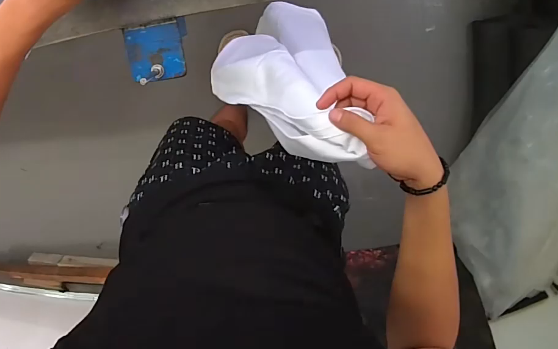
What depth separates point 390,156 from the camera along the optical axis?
352mm

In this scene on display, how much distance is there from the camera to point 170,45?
431 millimetres

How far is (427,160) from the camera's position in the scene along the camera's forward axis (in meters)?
0.36

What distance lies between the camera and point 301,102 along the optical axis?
48.1 cm

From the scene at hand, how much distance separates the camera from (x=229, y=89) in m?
0.65

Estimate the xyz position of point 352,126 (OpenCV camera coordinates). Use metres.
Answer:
(0.072, -0.043, 0.358)

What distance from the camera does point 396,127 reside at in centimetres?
35.2

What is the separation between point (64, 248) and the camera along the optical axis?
1.52m

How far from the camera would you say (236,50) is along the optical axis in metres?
0.64

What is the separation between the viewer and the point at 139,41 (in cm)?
42.4

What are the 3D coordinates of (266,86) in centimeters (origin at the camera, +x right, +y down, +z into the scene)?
(-1.7, -13.2, 56.3)
